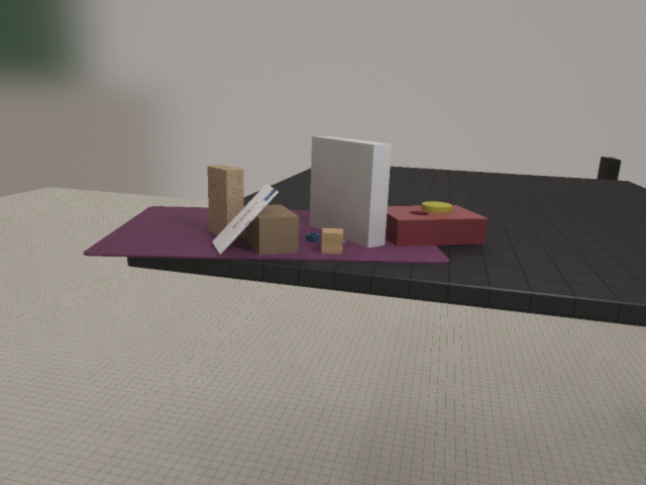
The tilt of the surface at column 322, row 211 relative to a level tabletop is 90°.
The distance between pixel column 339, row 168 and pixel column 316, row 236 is 0.11 m.
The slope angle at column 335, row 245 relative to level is 90°.
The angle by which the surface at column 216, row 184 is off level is 90°.
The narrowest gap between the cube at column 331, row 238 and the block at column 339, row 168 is 0.04 m.
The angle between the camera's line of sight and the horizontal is 15°.
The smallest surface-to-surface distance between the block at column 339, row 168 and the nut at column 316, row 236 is 0.04 m.
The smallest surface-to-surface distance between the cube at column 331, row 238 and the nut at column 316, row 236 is 0.03 m.
